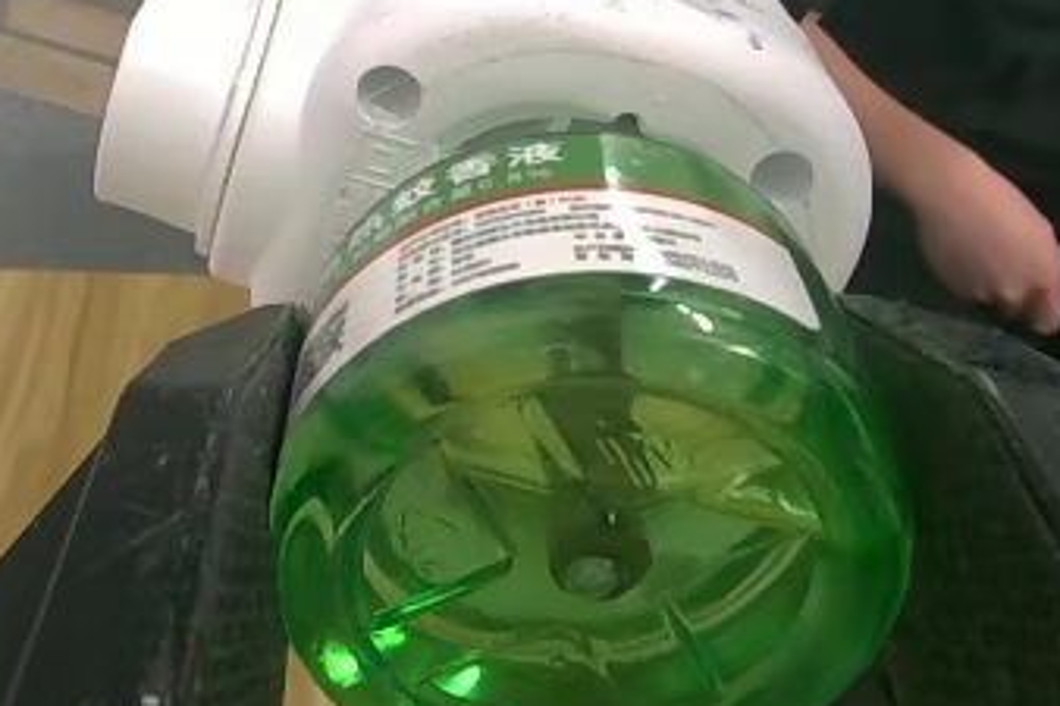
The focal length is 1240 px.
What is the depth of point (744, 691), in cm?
8.5
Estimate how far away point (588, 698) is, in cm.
8.7
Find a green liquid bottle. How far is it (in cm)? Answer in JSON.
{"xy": [591, 519], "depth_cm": 8.1}
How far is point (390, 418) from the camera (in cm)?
7.6
